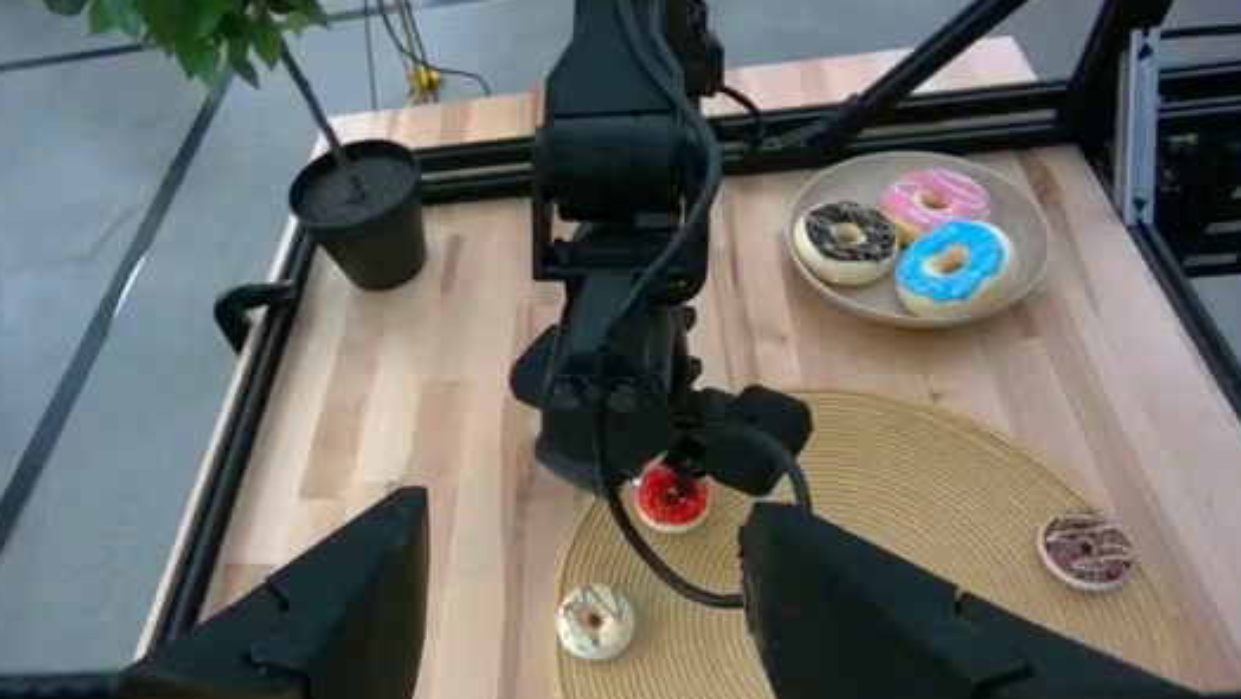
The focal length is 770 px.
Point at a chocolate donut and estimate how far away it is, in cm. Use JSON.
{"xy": [844, 233], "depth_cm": 62.5}
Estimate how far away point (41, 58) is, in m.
3.226
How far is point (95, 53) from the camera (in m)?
3.188
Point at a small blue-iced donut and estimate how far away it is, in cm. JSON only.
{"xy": [955, 268], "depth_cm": 57.4}
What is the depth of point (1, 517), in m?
1.784
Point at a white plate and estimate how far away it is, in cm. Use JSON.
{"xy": [856, 181], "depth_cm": 66.4}
